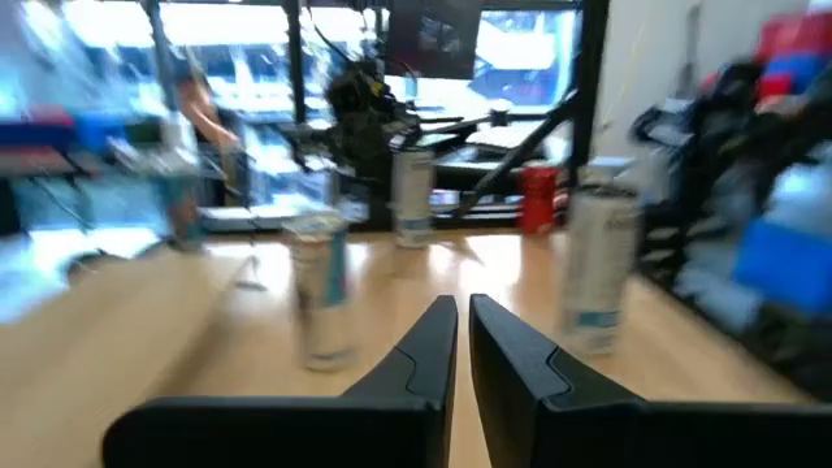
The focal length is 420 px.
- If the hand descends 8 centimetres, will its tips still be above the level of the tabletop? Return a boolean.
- True.
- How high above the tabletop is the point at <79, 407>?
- 4.5 centimetres.
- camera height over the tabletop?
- 24.3 centimetres.
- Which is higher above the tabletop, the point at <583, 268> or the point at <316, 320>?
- The point at <583, 268>.
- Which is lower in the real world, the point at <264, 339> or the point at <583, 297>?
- The point at <264, 339>.
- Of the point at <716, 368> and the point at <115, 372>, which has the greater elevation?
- The point at <115, 372>.
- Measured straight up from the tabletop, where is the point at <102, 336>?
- 4.4 centimetres.
